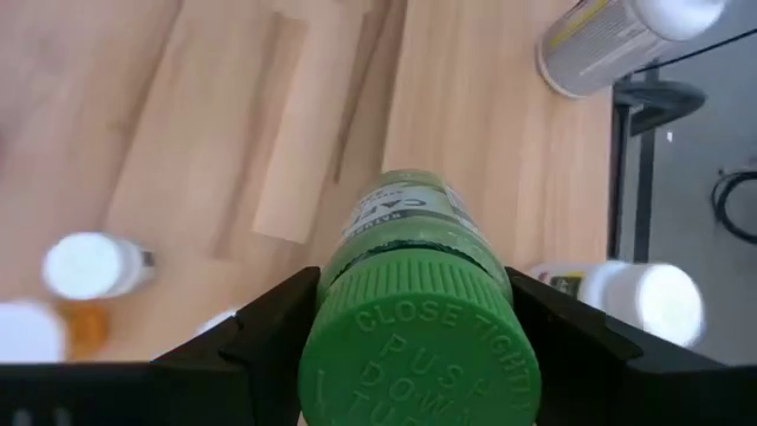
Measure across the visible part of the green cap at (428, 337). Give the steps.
True span ≈ 3.6 cm
Endpoints: (310, 337), (525, 337)
Apparent span = 525 − 310 = 215 px
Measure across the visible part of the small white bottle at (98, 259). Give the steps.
True span ≈ 3.2 cm
Endpoints: (98, 233), (98, 297)
Apparent span = 297 − 233 = 64 px
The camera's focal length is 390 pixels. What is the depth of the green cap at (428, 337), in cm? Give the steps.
Depth = focal length × true span / apparent span = 390 × 3.6 / 215 = 6.5 cm
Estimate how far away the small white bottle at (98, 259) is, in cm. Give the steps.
Depth = focal length × true span / apparent span = 390 × 3.2 / 64 = 19.5 cm
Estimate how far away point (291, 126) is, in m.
0.298
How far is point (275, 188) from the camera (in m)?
0.288
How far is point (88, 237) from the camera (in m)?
0.192
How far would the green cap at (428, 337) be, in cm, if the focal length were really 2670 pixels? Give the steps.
Depth = focal length × true span / apparent span = 2670 × 3.6 / 215 = 44.7 cm
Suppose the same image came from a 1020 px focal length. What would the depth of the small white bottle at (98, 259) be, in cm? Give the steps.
Depth = focal length × true span / apparent span = 1020 × 3.2 / 64 = 51.0 cm
